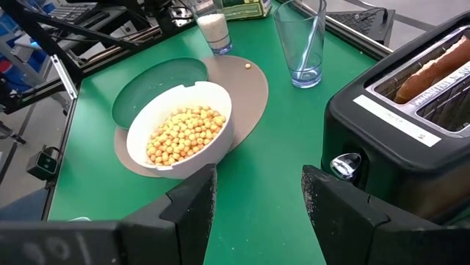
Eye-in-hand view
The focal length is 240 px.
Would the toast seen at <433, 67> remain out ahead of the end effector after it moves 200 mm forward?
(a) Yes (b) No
(b) No
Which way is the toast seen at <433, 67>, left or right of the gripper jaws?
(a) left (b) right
(b) right
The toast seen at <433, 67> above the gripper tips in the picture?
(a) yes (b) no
(a) yes
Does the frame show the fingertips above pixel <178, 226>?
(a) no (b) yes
(b) yes
